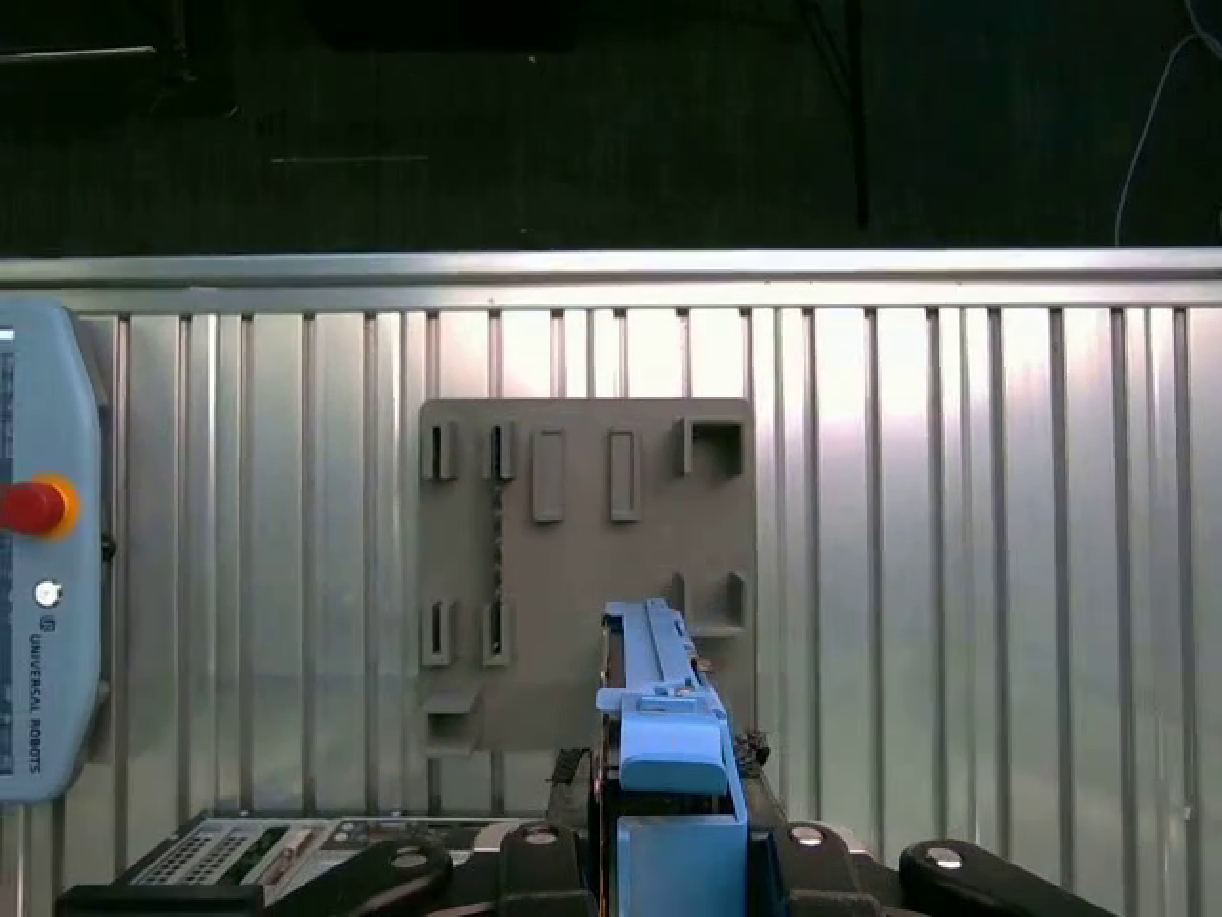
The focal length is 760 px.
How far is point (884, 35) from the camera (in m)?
1.302
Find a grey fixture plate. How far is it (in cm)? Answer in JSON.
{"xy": [575, 554], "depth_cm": 46.4}
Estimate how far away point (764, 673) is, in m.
0.475
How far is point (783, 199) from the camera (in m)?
1.299
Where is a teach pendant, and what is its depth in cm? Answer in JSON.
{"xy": [29, 575], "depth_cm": 43.3}
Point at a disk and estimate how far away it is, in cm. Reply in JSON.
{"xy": [659, 698], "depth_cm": 15.2}
